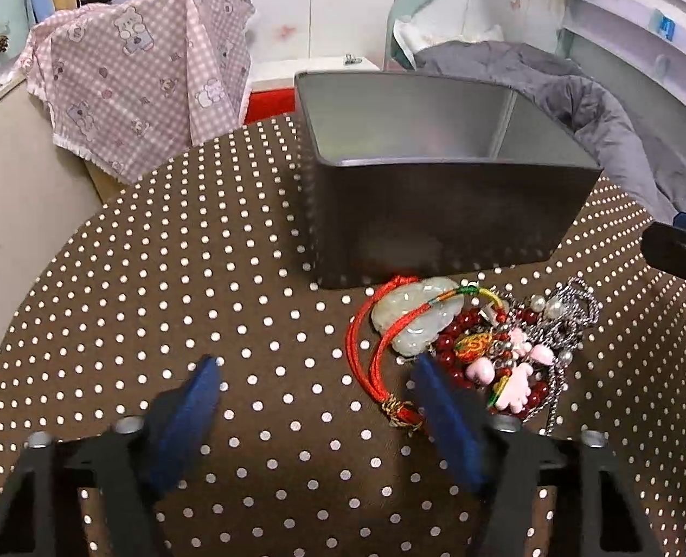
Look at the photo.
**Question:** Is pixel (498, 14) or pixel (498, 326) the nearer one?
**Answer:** Pixel (498, 326)

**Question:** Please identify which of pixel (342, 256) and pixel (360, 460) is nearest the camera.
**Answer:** Pixel (360, 460)

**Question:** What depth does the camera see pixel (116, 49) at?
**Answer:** 20.8 inches

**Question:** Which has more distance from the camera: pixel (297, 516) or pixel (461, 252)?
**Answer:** Pixel (461, 252)

